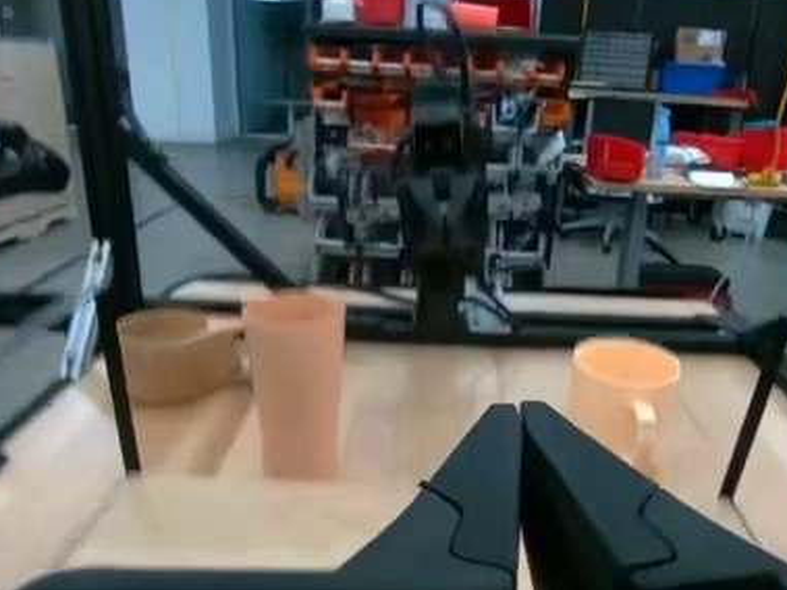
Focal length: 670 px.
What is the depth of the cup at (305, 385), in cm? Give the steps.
Real span ≈ 6.3 cm
Edges: (254, 385), (339, 385)
Span in pixels = 339 − 254 = 85 px
Depth = focal length × real span / span in pixels = 670 × 6.3 / 85 = 49.7 cm
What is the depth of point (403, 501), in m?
0.431
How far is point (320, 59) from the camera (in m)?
2.244
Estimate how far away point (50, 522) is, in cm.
46.3
